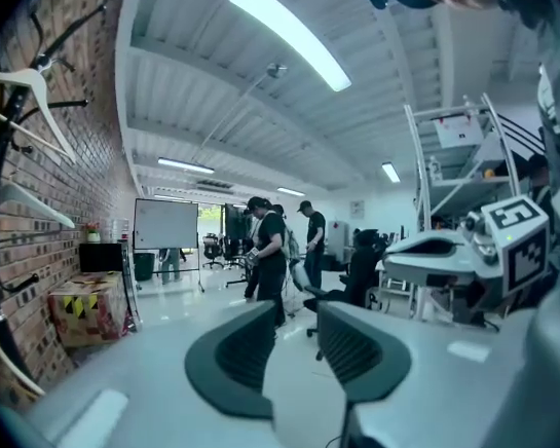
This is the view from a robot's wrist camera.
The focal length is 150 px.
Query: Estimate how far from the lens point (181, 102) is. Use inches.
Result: 66.8 in
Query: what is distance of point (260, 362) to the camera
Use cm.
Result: 7.8 cm
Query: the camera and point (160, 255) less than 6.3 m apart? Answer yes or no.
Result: yes
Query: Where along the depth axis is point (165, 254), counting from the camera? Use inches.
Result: 111.7 in
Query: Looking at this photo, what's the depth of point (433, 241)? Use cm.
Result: 13.9 cm
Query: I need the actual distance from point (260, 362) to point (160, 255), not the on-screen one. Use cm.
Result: 373.5 cm
